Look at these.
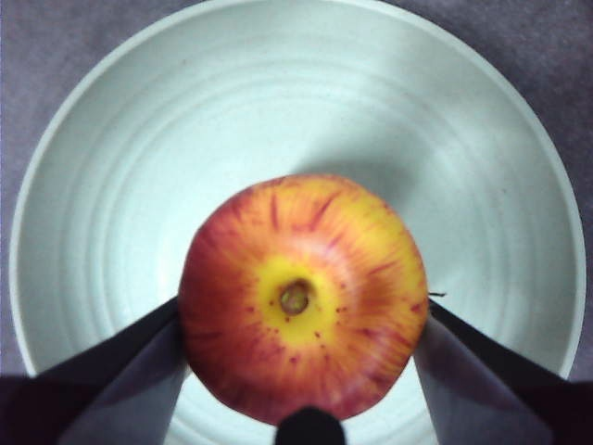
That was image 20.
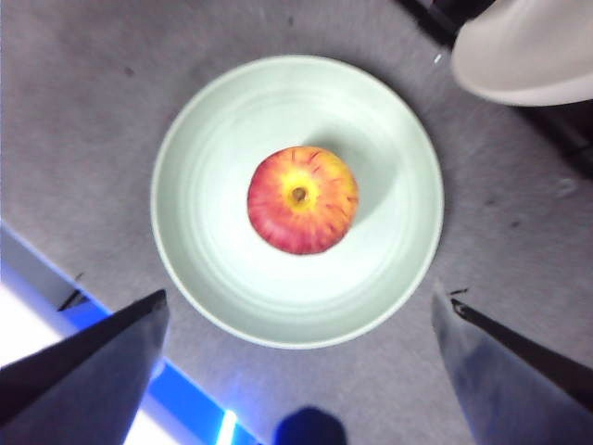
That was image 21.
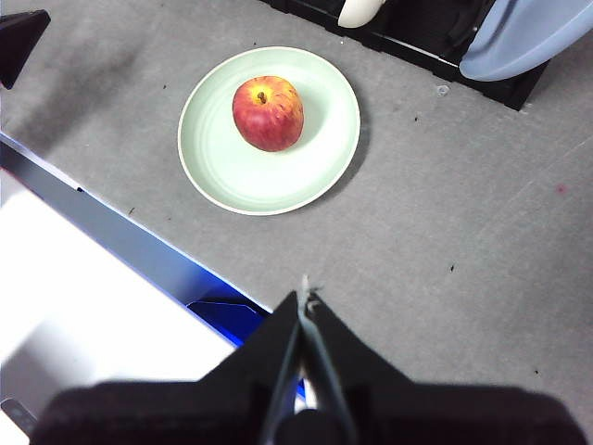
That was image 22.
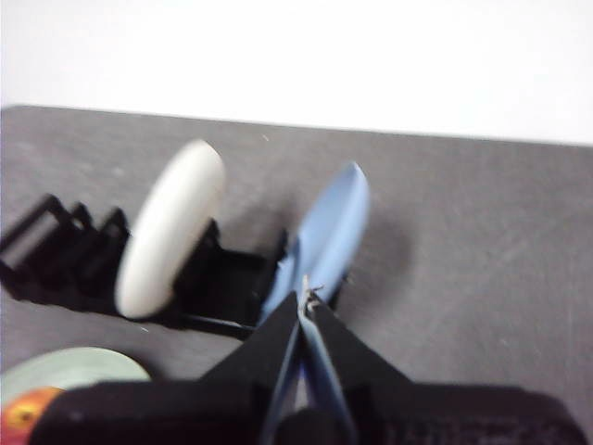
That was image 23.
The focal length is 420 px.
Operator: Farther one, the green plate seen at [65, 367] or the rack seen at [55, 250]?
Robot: rack
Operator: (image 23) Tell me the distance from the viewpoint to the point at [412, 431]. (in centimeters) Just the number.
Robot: 5.3
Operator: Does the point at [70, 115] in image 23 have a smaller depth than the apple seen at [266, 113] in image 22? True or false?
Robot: False.
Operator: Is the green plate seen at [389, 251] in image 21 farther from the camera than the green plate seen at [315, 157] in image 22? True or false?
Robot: False.
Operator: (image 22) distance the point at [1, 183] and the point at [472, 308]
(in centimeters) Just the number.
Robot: 54.5
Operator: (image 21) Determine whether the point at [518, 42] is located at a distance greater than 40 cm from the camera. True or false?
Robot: False.
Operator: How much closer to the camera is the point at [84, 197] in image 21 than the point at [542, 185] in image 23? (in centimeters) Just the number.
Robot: 29.6
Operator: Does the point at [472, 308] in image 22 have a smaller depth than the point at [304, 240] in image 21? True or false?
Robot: False.
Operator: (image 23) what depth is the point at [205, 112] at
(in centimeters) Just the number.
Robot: 83.8
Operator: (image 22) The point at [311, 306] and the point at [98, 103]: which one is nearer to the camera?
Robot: point at [311, 306]
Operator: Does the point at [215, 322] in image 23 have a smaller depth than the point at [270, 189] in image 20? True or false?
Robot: False.
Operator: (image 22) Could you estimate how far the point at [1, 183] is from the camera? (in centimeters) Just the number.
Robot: 50.0
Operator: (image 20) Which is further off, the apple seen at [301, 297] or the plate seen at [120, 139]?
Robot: plate
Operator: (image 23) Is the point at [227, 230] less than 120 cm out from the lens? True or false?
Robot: True.
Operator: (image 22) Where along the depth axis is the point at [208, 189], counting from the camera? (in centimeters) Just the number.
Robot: 44.5
